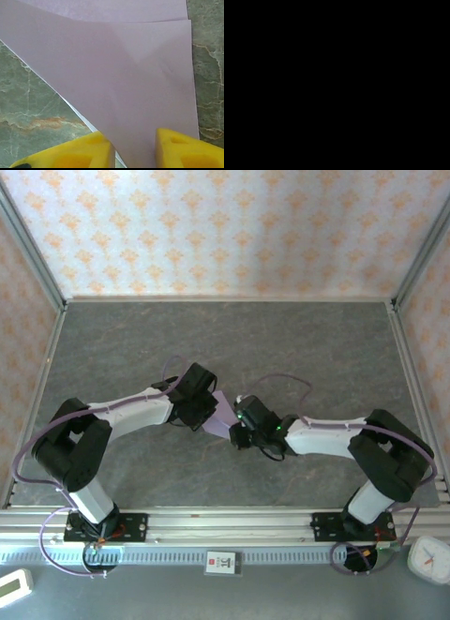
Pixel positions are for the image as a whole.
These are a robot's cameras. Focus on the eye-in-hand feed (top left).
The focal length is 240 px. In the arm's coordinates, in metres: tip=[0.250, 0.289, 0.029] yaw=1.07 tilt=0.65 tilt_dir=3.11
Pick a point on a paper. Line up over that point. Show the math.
Paper: at (121, 29)
Going straight down, the gripper lands at: (142, 135)
Error right in the picture ≈ -0.010 m
Error up in the picture ≈ 0.047 m
Picture right, in the arm's axes = (cos(yaw), sin(yaw)) = (cos(1.07), sin(1.07)) = (0.480, 0.877)
Picture up, in the arm's axes = (-sin(yaw), cos(yaw)) = (-0.877, 0.480)
Move = error right · picture right + error up · picture up = -0.010 · (0.480, 0.877) + 0.047 · (-0.877, 0.480) = (-0.046, 0.014) m
Target = tip + move = (0.250, 0.289) + (-0.046, 0.014) = (0.204, 0.303) m
Distance to move = √((-0.046)² + 0.014²) = 0.048 m
Lined up before the move (within 0.02 m)? 0.048 ≥ 0.02, so no
